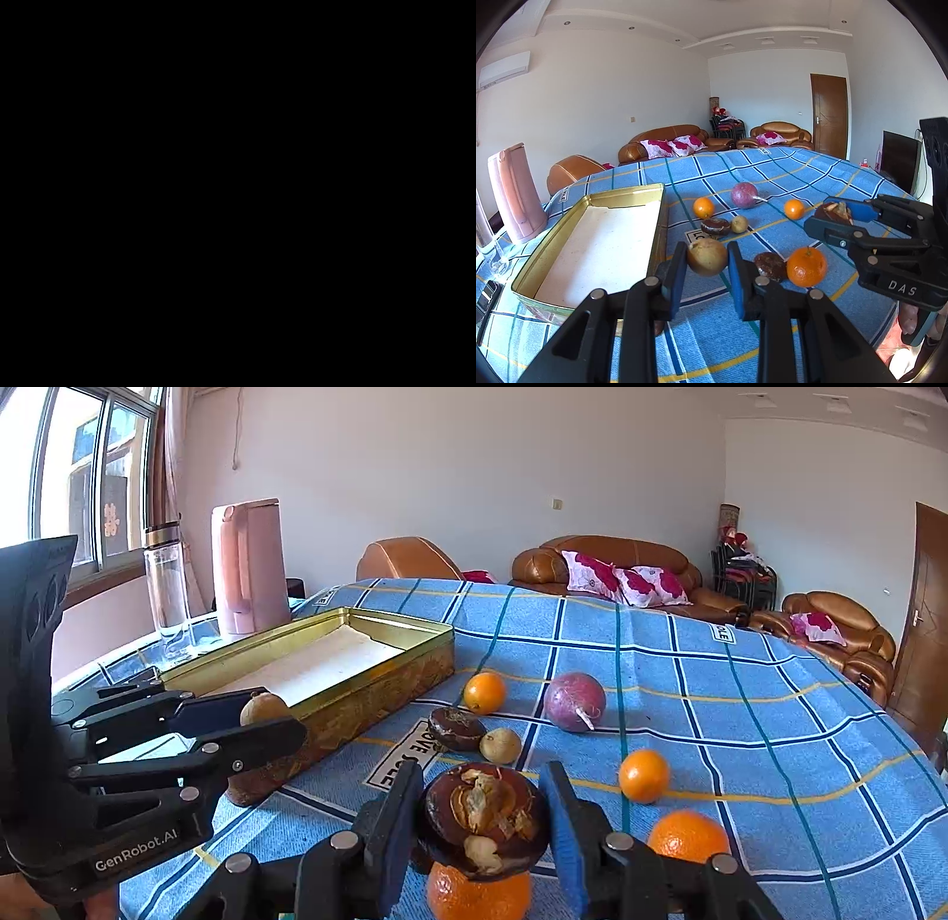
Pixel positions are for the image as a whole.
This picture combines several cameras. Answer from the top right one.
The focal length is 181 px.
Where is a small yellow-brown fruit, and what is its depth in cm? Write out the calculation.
Location: (707, 257)
Edge pixels: (687, 256), (727, 256)
Apparent size = 727 - 687 = 40 px
Physical size ≈ 2.4 cm
Distance from the camera = focal length × physical size / apparent size = 181 × 2.4 / 40 = 10.9 cm
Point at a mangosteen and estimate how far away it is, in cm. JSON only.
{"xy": [834, 212], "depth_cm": 12.0}
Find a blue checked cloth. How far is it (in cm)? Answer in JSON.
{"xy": [800, 176], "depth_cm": 43.7}
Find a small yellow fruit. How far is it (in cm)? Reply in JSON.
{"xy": [739, 224], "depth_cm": 25.8}
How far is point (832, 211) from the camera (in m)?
0.12
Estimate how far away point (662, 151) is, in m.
2.38
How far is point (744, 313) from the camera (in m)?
0.07
